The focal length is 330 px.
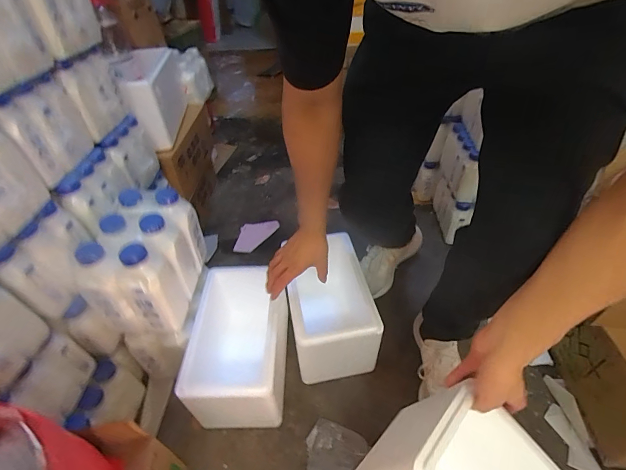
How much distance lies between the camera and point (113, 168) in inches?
26.18

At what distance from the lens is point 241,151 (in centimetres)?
147.2

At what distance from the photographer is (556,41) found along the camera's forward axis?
0.411 meters

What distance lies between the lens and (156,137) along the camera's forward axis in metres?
0.837

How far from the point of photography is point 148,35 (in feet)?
3.339

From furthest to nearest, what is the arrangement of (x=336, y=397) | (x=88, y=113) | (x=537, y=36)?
(x=336, y=397)
(x=88, y=113)
(x=537, y=36)

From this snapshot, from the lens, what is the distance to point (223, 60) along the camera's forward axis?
1.989 m

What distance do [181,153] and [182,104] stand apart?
20.3 cm

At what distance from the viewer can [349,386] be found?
0.770 metres

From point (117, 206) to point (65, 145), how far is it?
13.5cm

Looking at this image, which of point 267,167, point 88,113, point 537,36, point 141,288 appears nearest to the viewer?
point 537,36

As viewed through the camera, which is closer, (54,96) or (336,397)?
(54,96)

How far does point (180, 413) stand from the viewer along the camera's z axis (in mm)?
726

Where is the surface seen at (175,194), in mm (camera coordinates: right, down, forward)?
(-258, -77, 618)

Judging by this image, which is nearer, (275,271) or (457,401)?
(457,401)

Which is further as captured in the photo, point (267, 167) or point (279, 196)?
point (267, 167)

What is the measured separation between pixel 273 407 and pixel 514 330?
0.451 metres

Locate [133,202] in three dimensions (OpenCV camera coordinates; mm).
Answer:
(-333, -61, 614)

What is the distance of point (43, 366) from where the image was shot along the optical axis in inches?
20.66

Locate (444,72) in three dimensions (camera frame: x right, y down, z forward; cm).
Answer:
(19.3, -24.0, 48.8)

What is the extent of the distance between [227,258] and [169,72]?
575 mm

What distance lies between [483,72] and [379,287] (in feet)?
1.882

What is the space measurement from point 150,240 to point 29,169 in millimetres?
201
